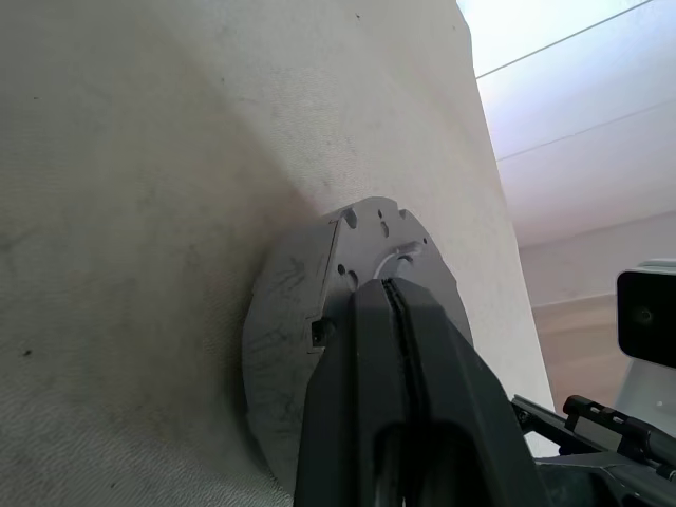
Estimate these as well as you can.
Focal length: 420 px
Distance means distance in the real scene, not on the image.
How much distance lies between pixel 187,144 and pixel 38,101, point to point? No need to be exact. -> 4 centimetres
what depth is pixel 43,68 at
No need to be exact. -> 8 centimetres
Tell me how far into the scene pixel 181,457 sits, measured from the camera. No need to be exact. -> 9 centimetres
